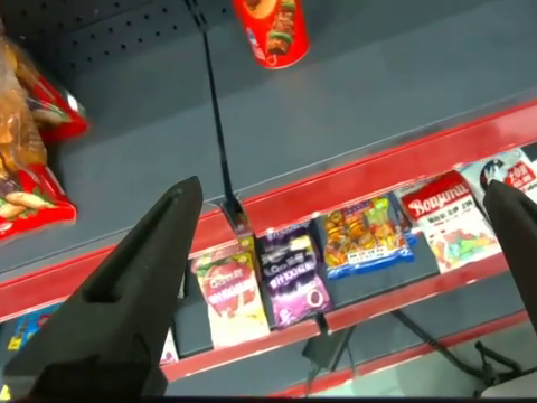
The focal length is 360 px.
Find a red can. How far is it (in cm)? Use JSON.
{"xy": [270, 17], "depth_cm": 35.5}
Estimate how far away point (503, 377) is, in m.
0.971
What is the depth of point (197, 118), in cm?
39.0
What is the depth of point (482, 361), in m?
0.997
